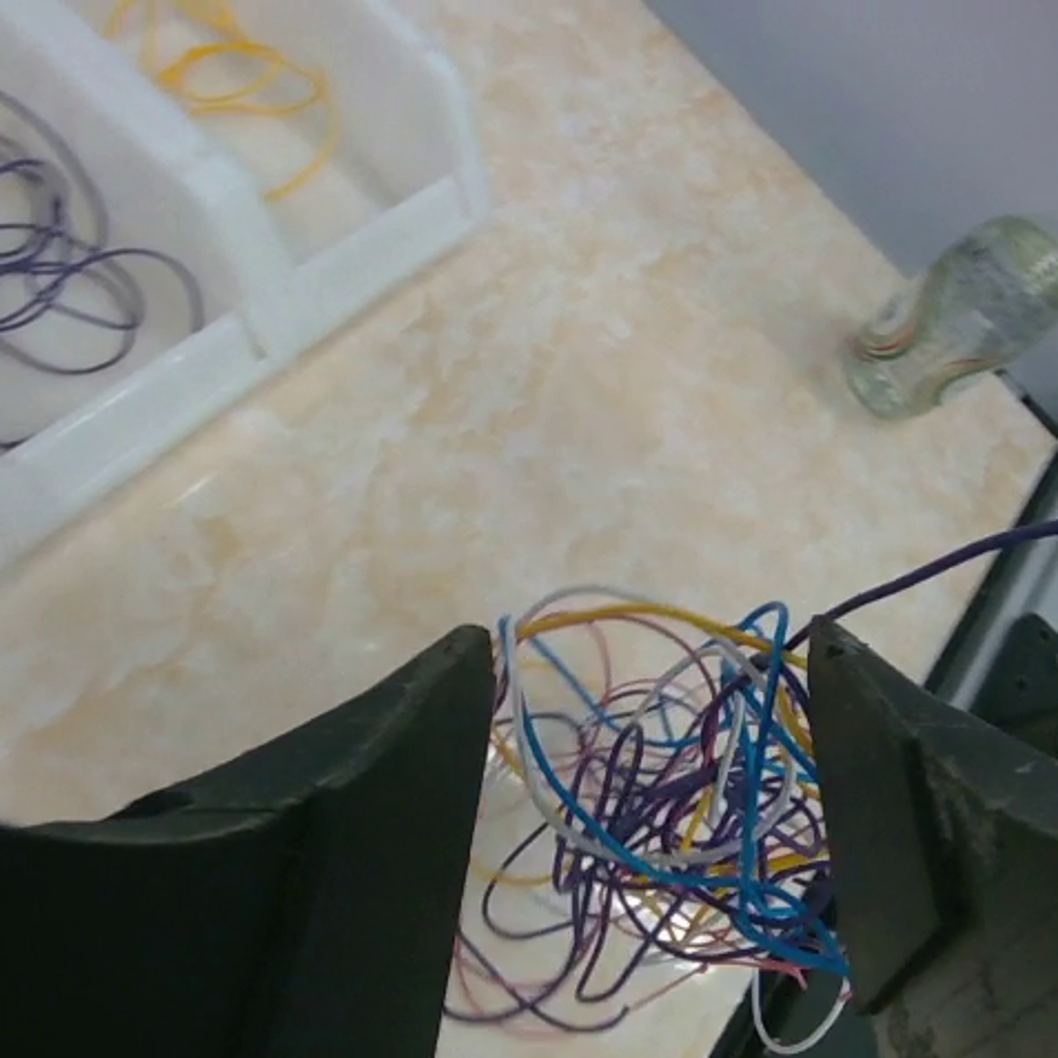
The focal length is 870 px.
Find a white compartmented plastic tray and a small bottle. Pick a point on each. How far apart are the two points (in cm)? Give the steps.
White compartmented plastic tray: pixel (287, 267), depth ≈ 32.2 cm
Small bottle: pixel (1001, 287), depth ≈ 41.8 cm
Offset across the image ≈ 30.8 cm
Depth offset = 41.8 − 32.2 = 9.6 cm
Distance = √(offset across the image² + depth offset²) = √(30.8² + 9.6²) = 32.3 cm
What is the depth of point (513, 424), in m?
0.401
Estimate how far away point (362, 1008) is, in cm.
8.3
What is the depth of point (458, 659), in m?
0.124
